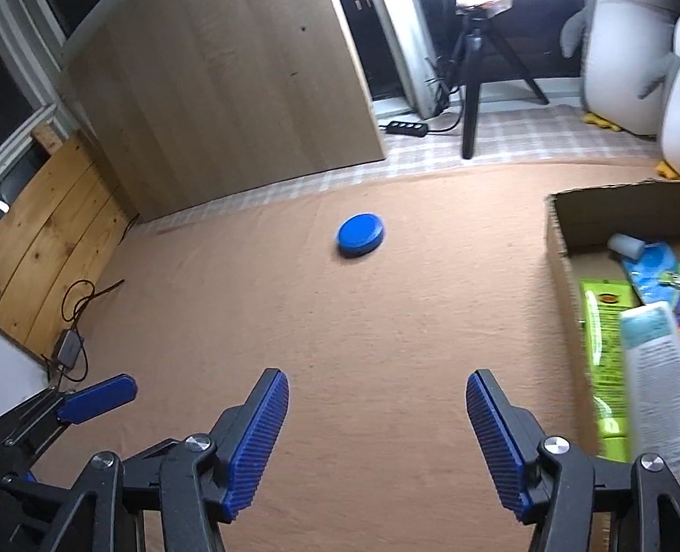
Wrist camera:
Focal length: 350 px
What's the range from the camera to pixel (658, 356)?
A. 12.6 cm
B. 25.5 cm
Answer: A
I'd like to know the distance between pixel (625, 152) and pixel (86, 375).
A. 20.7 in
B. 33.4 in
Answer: B
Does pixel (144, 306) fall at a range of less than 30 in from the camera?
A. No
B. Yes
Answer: B
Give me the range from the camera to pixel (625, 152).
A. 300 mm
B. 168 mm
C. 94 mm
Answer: A
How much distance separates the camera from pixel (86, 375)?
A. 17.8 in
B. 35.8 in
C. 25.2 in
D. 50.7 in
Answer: A
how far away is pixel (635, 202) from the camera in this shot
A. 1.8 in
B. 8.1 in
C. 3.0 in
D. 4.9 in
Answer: B
